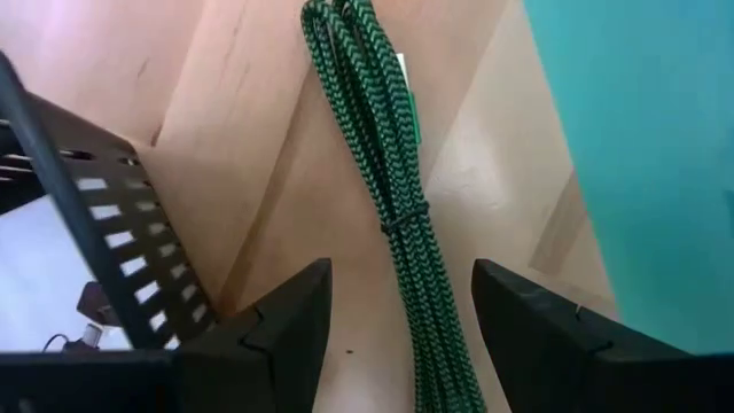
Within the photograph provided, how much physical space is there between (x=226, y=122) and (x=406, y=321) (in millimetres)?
90

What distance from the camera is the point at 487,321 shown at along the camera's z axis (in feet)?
0.308

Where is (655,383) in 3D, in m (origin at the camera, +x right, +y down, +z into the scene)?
(0.036, 0.022, 0.047)

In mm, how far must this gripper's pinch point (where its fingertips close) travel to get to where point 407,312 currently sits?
22

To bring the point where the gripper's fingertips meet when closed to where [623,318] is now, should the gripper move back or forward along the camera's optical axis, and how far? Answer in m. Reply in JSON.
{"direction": "forward", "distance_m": 0.021}

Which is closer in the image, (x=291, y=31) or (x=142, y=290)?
(x=142, y=290)

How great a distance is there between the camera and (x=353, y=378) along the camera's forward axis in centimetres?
13.2

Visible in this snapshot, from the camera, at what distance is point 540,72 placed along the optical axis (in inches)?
4.70

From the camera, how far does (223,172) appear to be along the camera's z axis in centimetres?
12.1

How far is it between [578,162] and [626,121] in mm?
20

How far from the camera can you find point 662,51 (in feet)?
0.387

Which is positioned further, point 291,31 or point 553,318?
point 291,31

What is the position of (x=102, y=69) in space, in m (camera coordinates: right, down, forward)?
(-0.084, -0.044, 0.116)

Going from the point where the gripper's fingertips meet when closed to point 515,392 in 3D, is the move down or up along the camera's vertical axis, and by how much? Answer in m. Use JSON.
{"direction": "down", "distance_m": 0.022}

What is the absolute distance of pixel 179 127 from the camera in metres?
0.119

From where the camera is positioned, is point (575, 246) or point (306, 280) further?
point (575, 246)

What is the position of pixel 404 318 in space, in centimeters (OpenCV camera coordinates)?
(1.2, 3.8, 12.9)

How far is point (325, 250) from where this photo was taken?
0.412ft

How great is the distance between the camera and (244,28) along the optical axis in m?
0.115

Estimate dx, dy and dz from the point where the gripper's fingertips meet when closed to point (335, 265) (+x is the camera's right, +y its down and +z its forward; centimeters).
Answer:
(-2.2, 0.0, 1.7)

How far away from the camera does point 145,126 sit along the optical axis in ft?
0.389

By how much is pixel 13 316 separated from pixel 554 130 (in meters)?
0.175

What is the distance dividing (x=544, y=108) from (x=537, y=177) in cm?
2.3

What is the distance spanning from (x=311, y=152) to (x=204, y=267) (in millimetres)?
53
